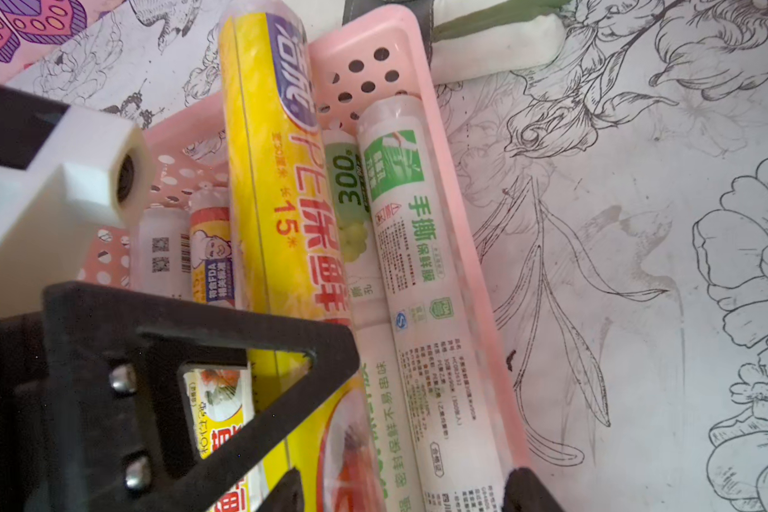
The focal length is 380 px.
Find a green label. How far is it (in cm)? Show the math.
Pixel: (390, 154)
Endpoints: (366, 169), (420, 158)
Apparent size = sqrt((420 - 366)**2 + (169 - 158)**2) = 55 px
Real size ~ 3.1 cm
Distance from the camera = focal length * real size / apparent size = 380 * 3.1 / 55 = 21.4 cm
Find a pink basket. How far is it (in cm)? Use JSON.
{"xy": [368, 62], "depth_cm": 20.1}
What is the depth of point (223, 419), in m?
0.219
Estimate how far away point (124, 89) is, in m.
0.381
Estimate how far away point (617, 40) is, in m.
0.229
